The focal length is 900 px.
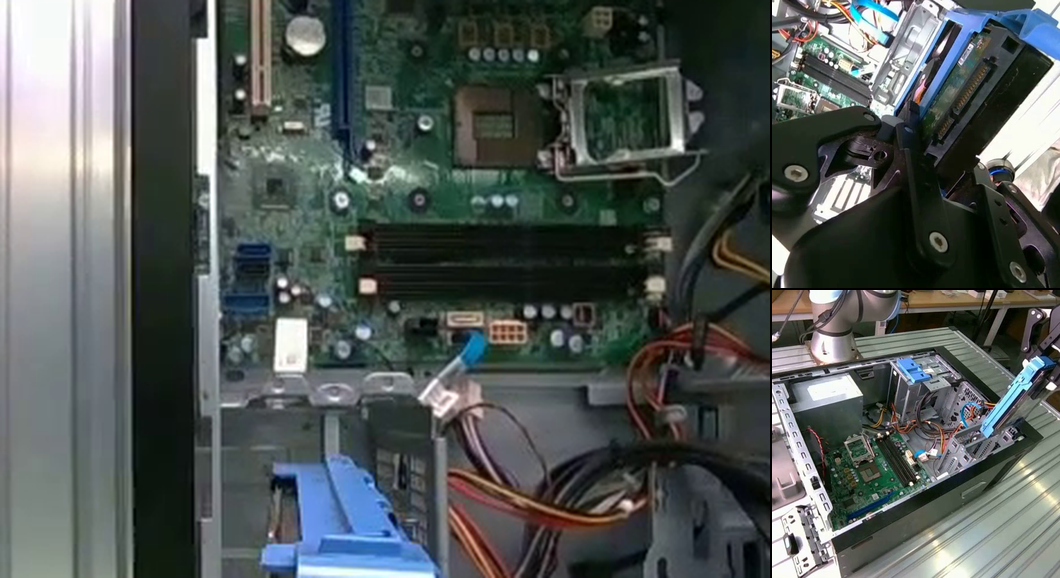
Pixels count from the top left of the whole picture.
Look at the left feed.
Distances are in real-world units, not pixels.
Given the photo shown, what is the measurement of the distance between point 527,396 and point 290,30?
0.702ft

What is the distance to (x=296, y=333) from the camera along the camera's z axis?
1.224 feet

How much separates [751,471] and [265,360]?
0.702 feet

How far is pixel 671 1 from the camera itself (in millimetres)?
482

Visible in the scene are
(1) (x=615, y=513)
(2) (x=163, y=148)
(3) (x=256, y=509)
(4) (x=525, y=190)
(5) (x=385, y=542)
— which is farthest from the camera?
(4) (x=525, y=190)

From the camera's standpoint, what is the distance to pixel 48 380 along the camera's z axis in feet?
1.393

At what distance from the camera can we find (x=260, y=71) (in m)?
0.430

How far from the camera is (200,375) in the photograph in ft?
0.895

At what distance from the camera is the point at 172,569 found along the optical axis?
0.258 m

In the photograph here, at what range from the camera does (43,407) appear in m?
0.423

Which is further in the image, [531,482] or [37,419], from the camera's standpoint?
[531,482]

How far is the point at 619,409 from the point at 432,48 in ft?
0.669

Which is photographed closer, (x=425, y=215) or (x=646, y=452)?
(x=646, y=452)

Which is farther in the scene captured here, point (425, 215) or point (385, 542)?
point (425, 215)

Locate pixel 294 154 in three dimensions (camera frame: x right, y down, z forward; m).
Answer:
(-0.045, -0.065, 0.441)

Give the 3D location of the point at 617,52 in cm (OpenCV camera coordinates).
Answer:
(11.5, -11.7, 47.5)

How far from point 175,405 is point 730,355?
0.271 m

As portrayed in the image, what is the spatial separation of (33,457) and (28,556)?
0.049m

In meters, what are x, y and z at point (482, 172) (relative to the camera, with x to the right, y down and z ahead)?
(0.047, -0.056, 0.456)

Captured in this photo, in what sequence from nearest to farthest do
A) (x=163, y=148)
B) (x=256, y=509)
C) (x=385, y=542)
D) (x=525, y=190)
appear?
(x=385, y=542), (x=163, y=148), (x=256, y=509), (x=525, y=190)

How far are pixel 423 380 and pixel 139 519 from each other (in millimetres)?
202

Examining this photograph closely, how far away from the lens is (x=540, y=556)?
0.392 metres

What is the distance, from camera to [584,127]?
1.533 feet
